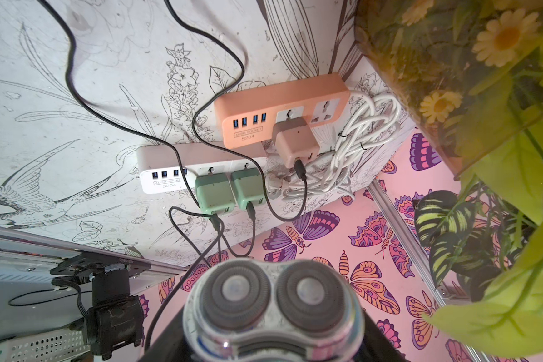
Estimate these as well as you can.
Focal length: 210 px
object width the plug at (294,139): 44 mm
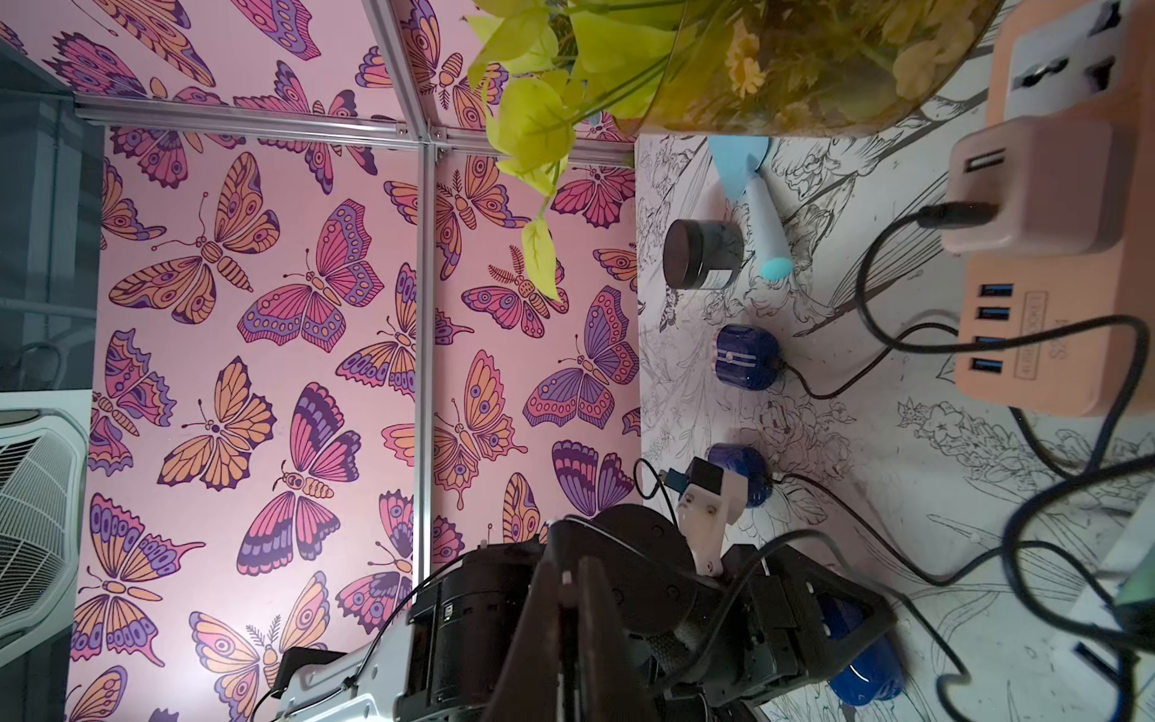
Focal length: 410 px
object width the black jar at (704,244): 80 mm
